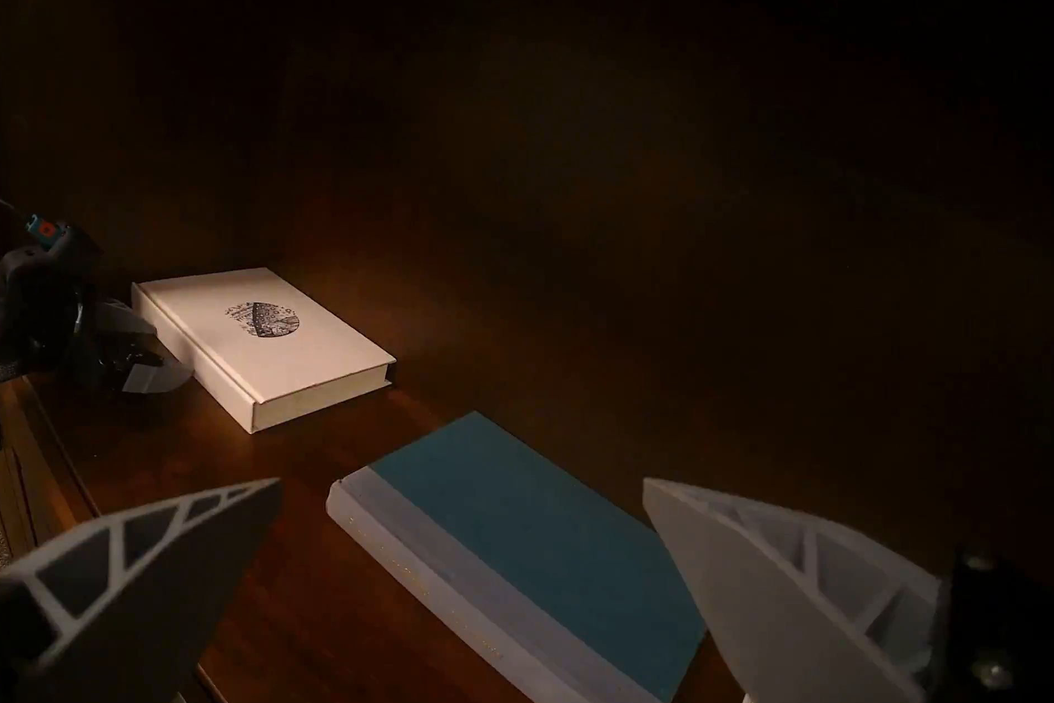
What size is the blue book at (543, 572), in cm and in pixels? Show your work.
Physical size ≈ 23.8 cm
Opposite edges: (399, 450), (677, 687)
Size in pixels = √((677 − 399)² + (687 − 450)²) = 365 px
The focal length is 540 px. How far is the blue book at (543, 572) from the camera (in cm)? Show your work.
Depth = focal length × physical size / size in pixels = 540 × 23.8 / 365 = 35.2 cm
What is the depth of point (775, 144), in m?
0.30
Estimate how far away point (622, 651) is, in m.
0.30
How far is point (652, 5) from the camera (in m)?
0.32
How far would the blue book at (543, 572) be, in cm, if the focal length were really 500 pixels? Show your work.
Depth = focal length × physical size / size in pixels = 500 × 23.8 / 365 = 32.6 cm
